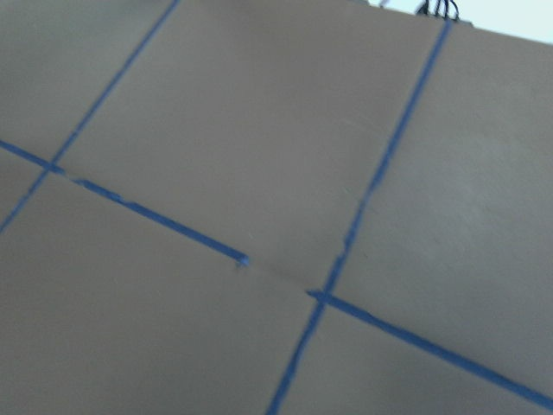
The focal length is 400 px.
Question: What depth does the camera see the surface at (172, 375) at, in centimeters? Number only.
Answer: 38.5

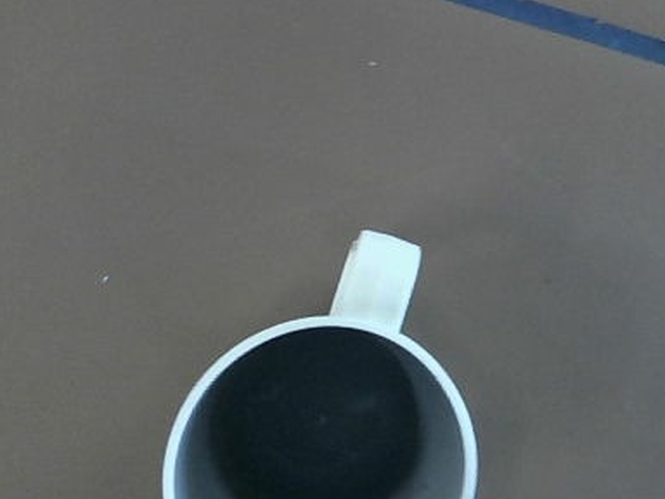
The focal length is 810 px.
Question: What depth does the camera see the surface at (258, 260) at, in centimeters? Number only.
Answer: 29.2

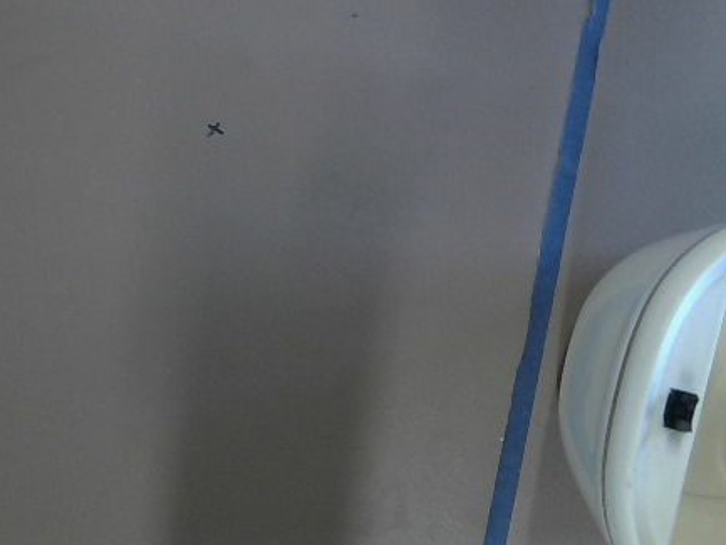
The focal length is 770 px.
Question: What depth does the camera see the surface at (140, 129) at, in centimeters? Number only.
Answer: 37.3

